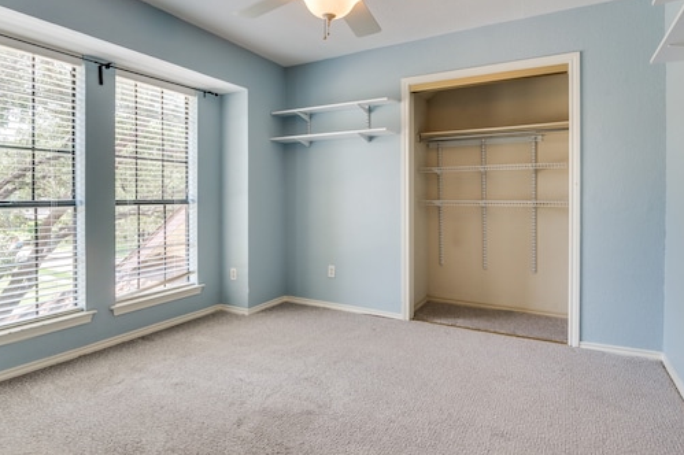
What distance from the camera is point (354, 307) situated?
415cm

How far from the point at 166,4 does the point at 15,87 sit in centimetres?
117

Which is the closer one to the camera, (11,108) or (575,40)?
(11,108)

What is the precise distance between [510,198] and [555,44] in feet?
5.00

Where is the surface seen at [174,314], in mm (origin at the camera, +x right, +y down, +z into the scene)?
(-1503, 775, 3643)

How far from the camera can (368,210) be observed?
402 cm

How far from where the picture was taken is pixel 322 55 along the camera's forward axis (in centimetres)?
402

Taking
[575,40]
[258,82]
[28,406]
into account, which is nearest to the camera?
[28,406]

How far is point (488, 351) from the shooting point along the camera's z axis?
10.3 feet

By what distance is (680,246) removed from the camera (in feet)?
8.53

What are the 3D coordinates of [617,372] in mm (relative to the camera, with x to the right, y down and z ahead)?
(1757, 921, 2810)

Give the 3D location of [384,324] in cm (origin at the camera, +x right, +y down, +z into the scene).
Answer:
(37, 85, 375)

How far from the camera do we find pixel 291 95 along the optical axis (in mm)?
4383

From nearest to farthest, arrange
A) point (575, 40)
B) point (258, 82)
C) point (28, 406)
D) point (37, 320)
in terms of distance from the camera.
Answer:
point (28, 406) → point (37, 320) → point (575, 40) → point (258, 82)

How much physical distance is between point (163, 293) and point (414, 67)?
2998 mm

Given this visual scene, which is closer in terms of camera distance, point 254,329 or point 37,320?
point 37,320

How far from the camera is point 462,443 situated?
1979 mm

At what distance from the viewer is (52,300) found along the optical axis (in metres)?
2.75

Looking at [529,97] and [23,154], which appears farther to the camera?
[529,97]

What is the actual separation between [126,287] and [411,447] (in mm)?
2496

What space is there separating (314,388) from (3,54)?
282cm

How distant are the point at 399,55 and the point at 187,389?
127 inches

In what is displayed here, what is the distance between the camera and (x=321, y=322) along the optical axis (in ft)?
12.4
